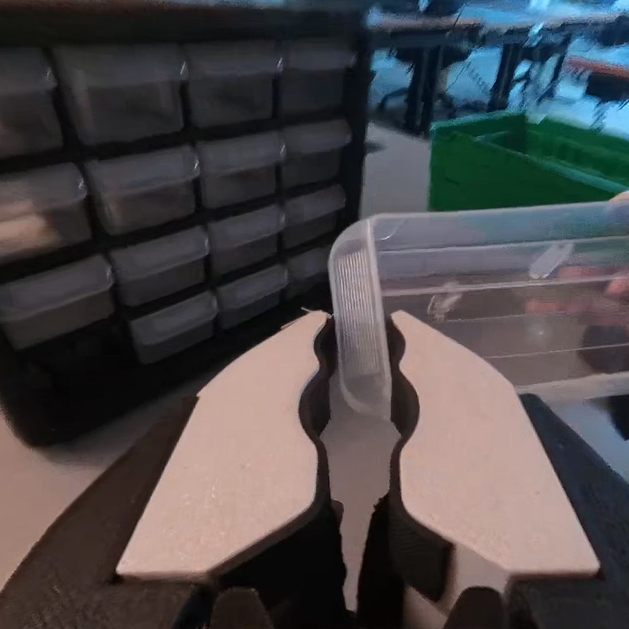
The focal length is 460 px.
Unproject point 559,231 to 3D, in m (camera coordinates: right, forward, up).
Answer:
(0.081, 0.146, 0.026)

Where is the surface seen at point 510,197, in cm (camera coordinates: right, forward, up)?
(21.9, 49.8, 12.5)

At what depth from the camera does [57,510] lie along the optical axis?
258mm

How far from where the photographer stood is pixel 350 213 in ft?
1.244

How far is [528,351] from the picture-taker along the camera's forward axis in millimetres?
149

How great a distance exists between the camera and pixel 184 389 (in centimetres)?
33.7

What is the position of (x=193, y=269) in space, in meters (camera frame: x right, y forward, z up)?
(-0.074, 0.316, 0.026)

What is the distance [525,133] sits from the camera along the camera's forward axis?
647mm

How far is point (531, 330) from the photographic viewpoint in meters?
0.151

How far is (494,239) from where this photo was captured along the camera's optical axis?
145 millimetres

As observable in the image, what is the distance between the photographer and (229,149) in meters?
0.285

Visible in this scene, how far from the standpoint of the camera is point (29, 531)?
0.249 meters
